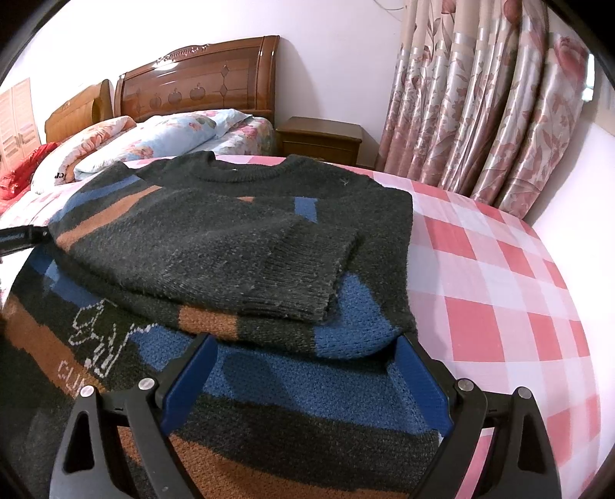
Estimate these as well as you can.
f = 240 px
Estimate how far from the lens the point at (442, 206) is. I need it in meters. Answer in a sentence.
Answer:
In this image, the depth of the point at (442, 206) is roughly 0.246 meters.
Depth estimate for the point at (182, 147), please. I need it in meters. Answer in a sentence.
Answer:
Measured from the camera, the point at (182, 147) is 0.745 meters away.
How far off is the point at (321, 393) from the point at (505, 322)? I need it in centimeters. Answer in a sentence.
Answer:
Going straight from the point at (505, 322) to the point at (321, 393) covers 16.2 centimeters.
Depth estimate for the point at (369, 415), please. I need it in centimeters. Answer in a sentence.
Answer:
Looking through the camera, the point at (369, 415) is about 9.4 centimeters away.
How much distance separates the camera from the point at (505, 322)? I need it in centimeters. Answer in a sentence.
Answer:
Looking through the camera, the point at (505, 322) is about 13.9 centimeters away.
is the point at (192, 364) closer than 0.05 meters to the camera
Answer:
No
